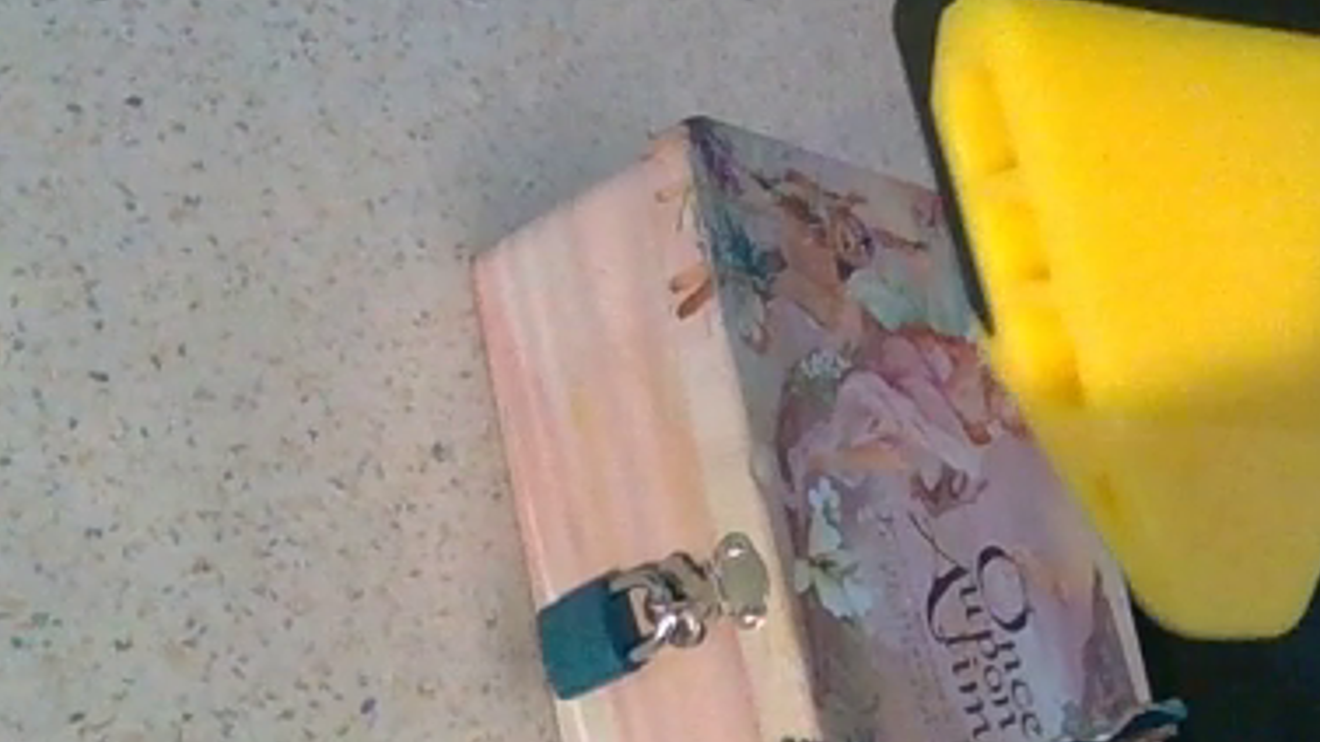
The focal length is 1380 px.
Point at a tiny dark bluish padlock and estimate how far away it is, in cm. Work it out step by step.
Location: (614, 617)
Edges: (634, 567), (666, 645)
Span in pixels = sqrt((666 - 634)^2 + (645 - 567)^2) = 84 px
True span: about 2.1 cm
Distance = focal length * true span / span in pixels = 1380 * 2.1 / 84 = 34.5 cm
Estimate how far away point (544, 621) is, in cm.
35.8
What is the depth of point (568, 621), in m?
0.35
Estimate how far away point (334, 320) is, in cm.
35.6
